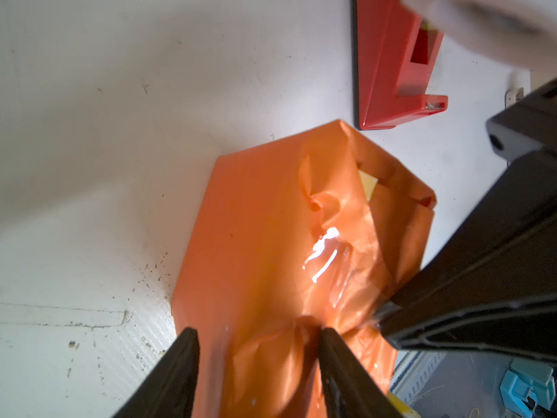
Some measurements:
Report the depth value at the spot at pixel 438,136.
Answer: About 14.1 inches
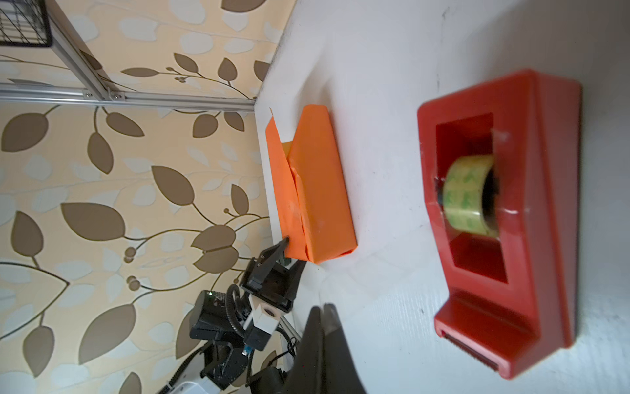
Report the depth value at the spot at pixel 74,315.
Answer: About 23.1 inches
